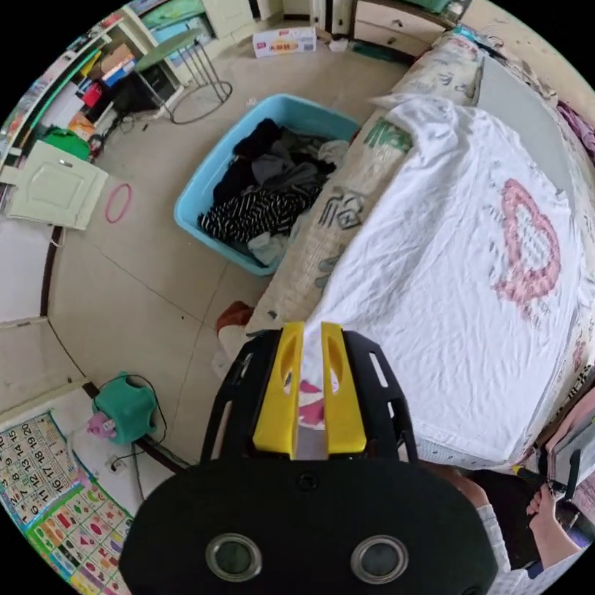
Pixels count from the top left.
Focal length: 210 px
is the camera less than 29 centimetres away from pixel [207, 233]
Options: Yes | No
No
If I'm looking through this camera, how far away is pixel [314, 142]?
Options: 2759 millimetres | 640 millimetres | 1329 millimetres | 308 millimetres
640 millimetres
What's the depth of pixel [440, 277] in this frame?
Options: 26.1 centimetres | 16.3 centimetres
26.1 centimetres
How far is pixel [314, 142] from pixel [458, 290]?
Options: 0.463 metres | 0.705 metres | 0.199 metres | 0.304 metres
0.705 metres
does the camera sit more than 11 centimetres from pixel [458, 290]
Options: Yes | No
Yes
